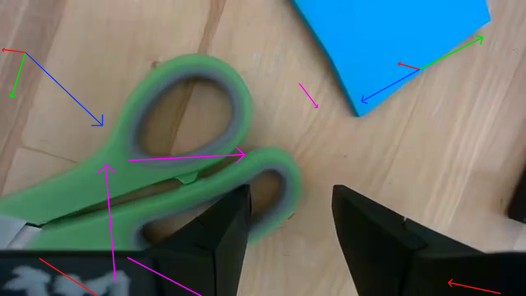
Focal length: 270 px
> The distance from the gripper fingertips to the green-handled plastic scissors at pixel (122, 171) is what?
63 millimetres
